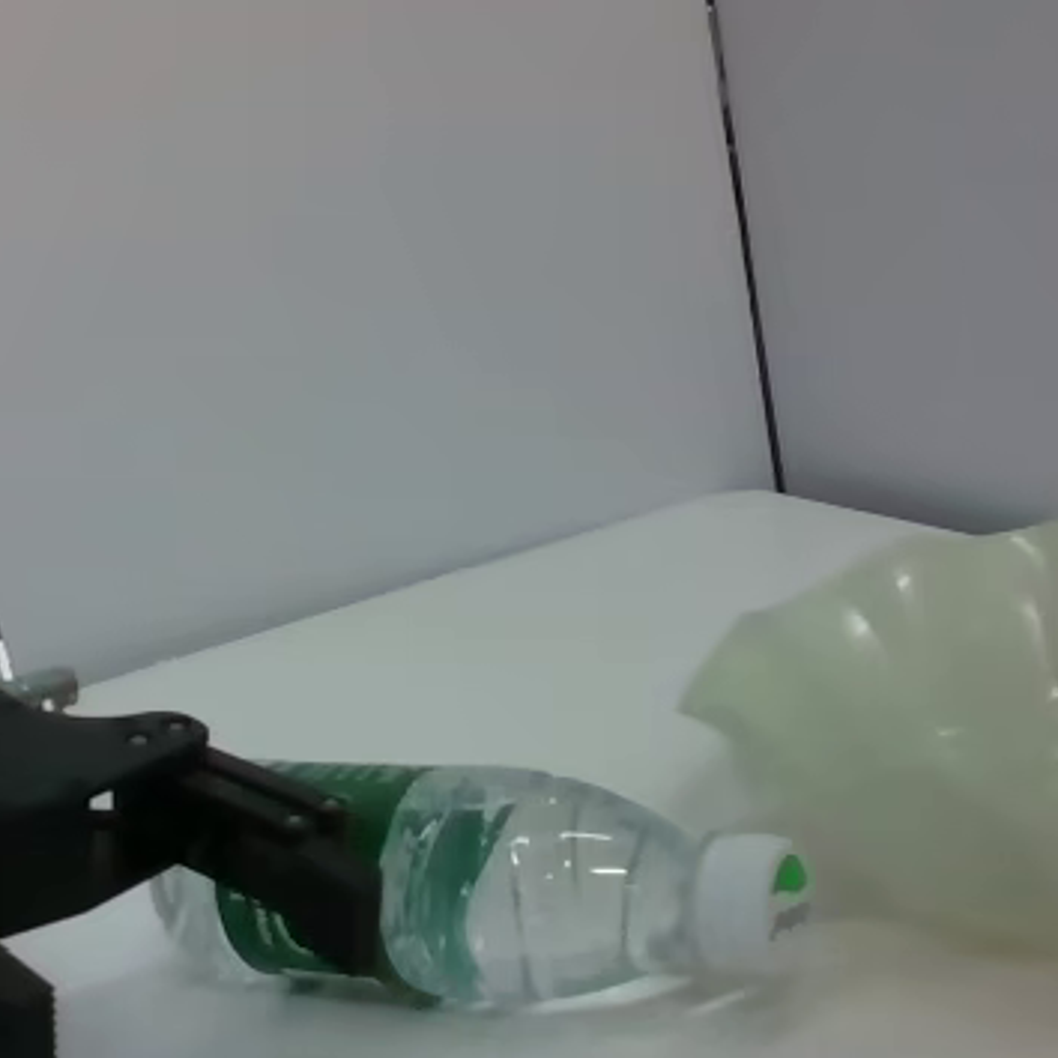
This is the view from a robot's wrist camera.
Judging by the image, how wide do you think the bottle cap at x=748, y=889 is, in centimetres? 2.8 centimetres
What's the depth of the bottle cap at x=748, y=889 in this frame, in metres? 0.415 metres
